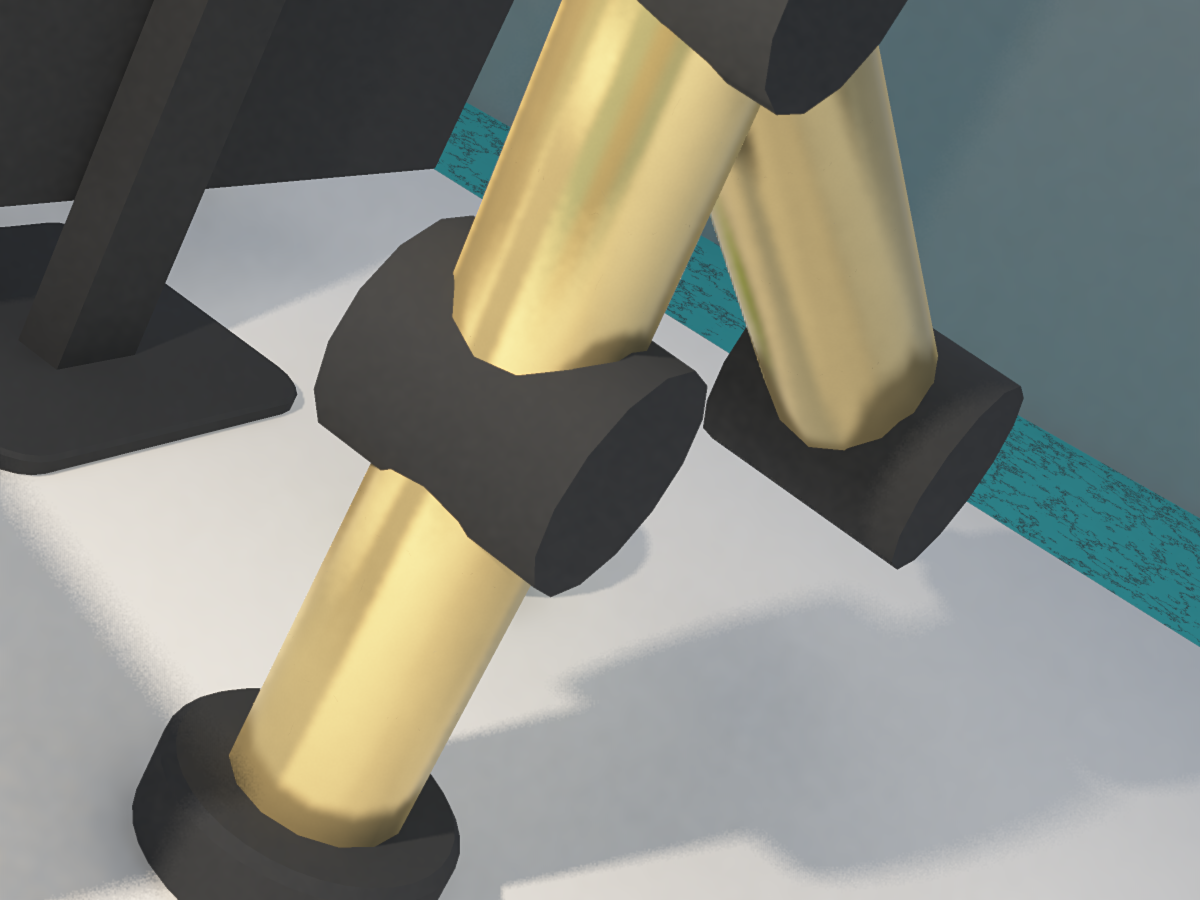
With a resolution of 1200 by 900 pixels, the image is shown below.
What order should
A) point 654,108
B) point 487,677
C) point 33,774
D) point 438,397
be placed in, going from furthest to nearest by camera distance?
point 487,677, point 33,774, point 438,397, point 654,108

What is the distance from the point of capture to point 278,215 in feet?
4.207

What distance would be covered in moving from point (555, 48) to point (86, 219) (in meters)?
0.400

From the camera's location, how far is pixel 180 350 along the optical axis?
1.041 meters

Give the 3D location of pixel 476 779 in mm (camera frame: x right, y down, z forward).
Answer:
(-49, 132, 854)

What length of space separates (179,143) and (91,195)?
4.5 cm

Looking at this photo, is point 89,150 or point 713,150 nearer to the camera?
point 713,150

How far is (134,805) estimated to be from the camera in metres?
0.732

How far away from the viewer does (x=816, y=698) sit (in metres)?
1.056

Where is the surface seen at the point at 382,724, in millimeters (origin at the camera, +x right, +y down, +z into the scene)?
(-71, 89, 693)

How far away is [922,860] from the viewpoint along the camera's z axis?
96.5 centimetres

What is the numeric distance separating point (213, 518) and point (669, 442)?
1.061 ft

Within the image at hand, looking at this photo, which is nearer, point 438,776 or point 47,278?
point 438,776

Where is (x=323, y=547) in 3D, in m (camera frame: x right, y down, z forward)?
(-0.124, 0.044, 0.959)

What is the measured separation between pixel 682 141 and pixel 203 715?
11.05 inches

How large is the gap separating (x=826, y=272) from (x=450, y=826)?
23.6 centimetres

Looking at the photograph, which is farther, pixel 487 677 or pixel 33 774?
pixel 487 677

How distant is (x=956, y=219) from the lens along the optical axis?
393.5cm

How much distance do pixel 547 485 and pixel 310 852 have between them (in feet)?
0.539

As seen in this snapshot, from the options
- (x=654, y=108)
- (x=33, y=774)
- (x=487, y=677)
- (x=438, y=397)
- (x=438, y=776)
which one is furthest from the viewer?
(x=487, y=677)

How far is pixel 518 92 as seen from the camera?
4082mm

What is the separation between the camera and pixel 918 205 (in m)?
3.945

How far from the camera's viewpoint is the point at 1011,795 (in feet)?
3.487
